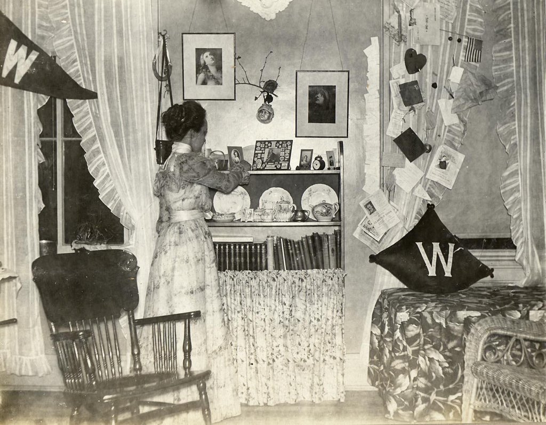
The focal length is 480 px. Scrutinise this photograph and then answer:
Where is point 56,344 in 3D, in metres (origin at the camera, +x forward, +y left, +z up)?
(2.20, 0.99, -0.60)

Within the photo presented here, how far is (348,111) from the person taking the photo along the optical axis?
126 inches

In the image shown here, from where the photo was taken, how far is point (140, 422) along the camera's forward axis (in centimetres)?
238

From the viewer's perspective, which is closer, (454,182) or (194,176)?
(194,176)

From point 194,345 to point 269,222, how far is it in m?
0.89

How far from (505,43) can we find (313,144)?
1.42 meters

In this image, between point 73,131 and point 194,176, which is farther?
point 73,131

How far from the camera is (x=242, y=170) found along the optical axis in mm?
2930

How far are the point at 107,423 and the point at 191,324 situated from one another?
66 cm

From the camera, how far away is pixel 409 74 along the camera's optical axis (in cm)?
322

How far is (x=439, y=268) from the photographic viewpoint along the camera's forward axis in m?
3.11

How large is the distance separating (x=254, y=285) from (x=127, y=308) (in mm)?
812

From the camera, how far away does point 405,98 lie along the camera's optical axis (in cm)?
322

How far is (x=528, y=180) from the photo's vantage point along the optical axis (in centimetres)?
319

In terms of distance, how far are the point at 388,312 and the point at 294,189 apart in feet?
3.33

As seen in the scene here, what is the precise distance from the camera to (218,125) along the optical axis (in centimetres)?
318

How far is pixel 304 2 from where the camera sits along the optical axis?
312 centimetres

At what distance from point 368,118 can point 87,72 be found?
187 centimetres

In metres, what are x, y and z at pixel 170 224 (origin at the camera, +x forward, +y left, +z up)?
(2.79, 0.60, -0.07)

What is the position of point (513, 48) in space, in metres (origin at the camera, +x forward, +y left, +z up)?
(3.13, -1.57, 1.07)
